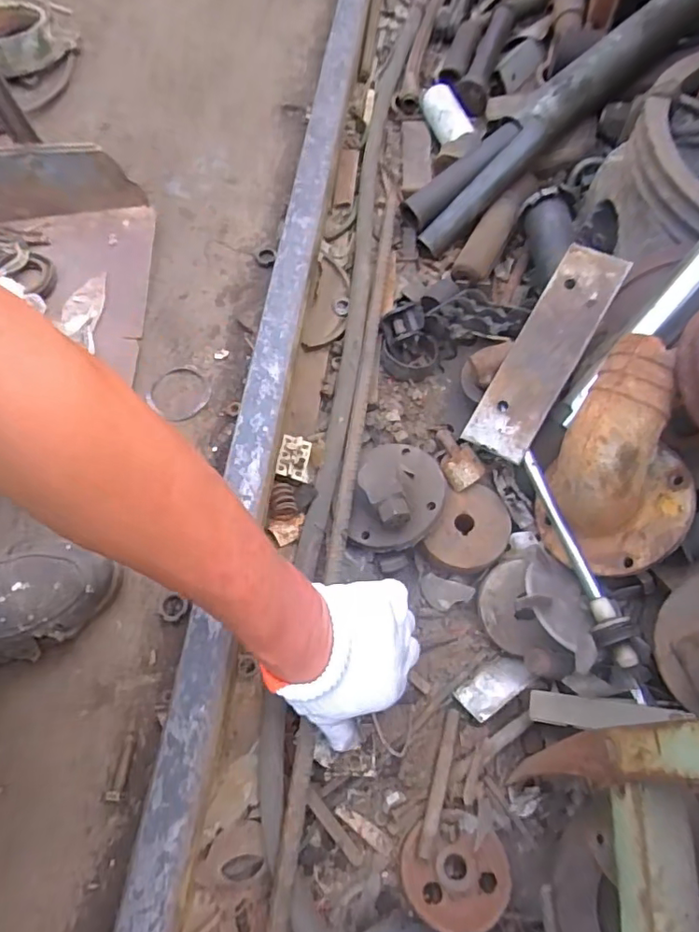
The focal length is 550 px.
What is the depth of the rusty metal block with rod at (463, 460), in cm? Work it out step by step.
Edge pixels: (438, 429), (472, 486)
True size ~ 6.4 cm
Size in pixels = sqrt((472 - 438)**2 + (486 - 429)**2) = 66 px
Depth = focal length * true size / size in pixels = 550 * 6.4 / 66 = 53.3 cm
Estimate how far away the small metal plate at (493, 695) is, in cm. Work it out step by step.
Edge pixels: (464, 710), (522, 662)
True size ~ 6.5 cm
Size in pixels = sqrt((522 - 464)**2 + (710 - 662)**2) = 75 px
Depth = focal length * true size / size in pixels = 550 * 6.5 / 75 = 47.7 cm
